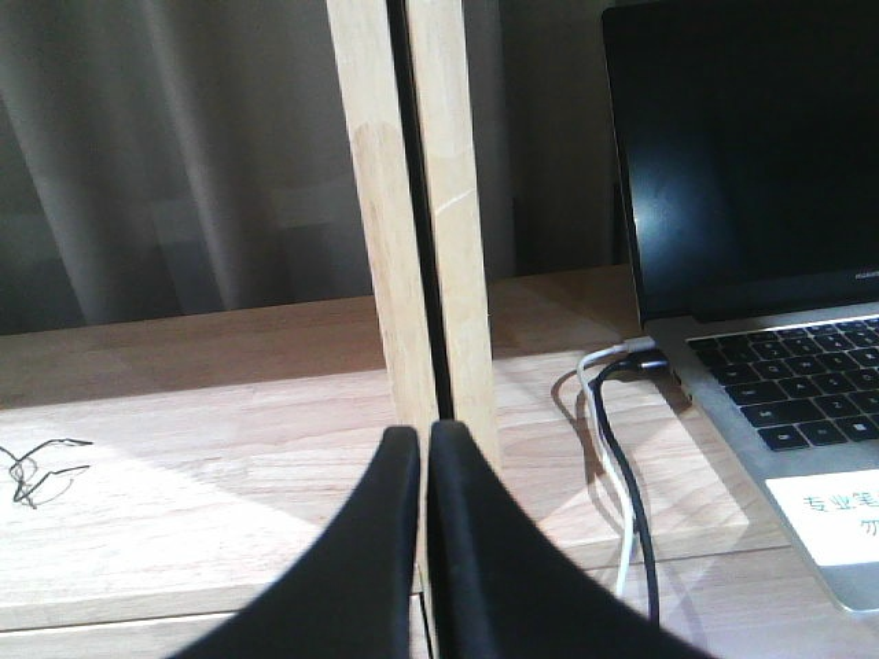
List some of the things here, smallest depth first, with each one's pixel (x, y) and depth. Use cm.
- black USB cable: [647, 360]; 42.3 cm
- white USB cable: [635, 345]; 43.5 cm
- gray laptop: [747, 131]; 45.7 cm

